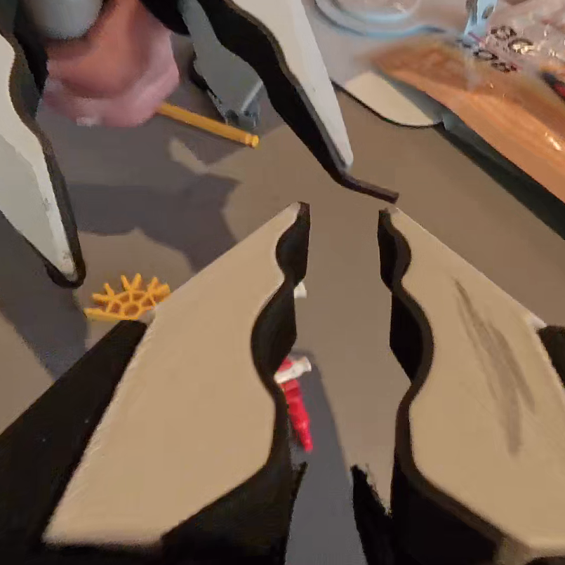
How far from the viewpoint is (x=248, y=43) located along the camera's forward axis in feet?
0.492

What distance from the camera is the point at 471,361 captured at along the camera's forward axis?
8.5 cm

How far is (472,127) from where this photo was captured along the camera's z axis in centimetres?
30.3

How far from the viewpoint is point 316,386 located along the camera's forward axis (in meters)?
0.238

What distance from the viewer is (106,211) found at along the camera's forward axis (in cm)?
29.4

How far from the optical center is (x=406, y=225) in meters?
0.121

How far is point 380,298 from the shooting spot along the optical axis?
262 mm

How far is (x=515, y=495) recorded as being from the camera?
0.065 metres

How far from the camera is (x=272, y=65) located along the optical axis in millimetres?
145
